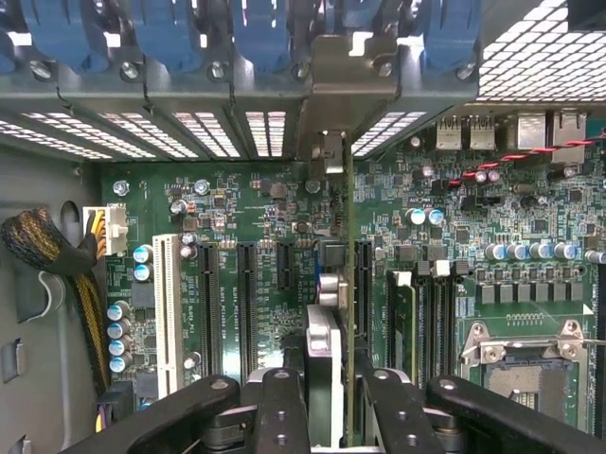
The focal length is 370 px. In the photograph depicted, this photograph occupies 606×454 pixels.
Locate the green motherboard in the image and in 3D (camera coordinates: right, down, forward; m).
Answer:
(266, 246), at (-0.019, 0.008, 0.201)

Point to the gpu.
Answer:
(326,311)

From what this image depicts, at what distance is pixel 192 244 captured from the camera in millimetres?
193

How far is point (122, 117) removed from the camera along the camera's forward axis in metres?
0.107

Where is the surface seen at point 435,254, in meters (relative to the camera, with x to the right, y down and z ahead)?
(0.073, 0.013, 0.204)

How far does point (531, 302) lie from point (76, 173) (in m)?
0.254

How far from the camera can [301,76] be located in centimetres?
9.1

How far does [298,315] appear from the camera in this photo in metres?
0.204

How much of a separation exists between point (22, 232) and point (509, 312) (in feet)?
0.771

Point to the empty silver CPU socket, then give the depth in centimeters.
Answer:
[525, 354], 21.0 centimeters

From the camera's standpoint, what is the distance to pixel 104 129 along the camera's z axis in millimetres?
120

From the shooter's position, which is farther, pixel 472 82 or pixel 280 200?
pixel 280 200

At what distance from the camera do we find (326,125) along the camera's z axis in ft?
0.396

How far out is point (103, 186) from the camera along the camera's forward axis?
19.5 centimetres

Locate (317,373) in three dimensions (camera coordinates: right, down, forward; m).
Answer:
(0.005, 0.047, 0.124)

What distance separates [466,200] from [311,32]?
14.9 centimetres

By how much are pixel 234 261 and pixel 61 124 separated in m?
0.108

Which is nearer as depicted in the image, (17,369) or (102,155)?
(17,369)

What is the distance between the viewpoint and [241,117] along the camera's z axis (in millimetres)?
111

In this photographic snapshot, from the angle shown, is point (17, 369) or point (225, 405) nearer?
point (225, 405)
